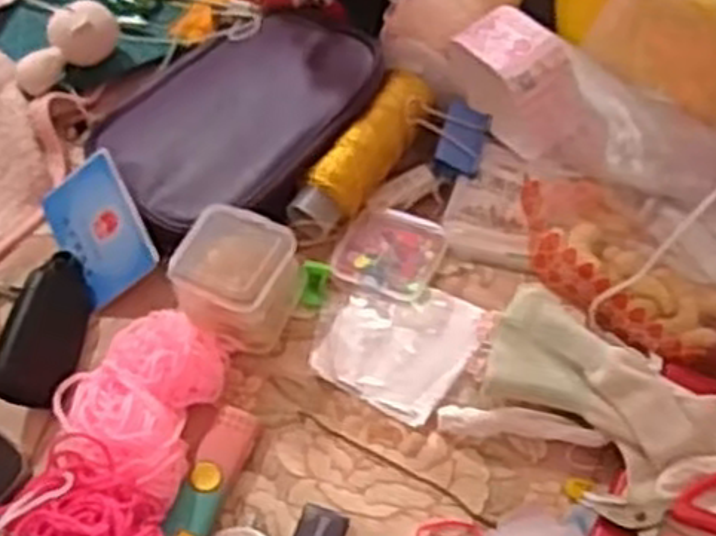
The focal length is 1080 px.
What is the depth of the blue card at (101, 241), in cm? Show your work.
Opposite edges: (70, 173), (129, 291)
True span ~ 7.7 cm
Apparent span = sqrt((129 - 70)**2 + (291 - 173)**2) = 132 px
Depth = focal length * true span / apparent span = 1080 * 7.7 / 132 = 63.0 cm
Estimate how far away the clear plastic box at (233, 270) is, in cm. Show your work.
Opposite edges: (233, 207), (233, 352)
True span ~ 7.9 cm
Apparent span = 352 - 207 = 145 px
Depth = focal length * true span / apparent span = 1080 * 7.9 / 145 = 58.8 cm
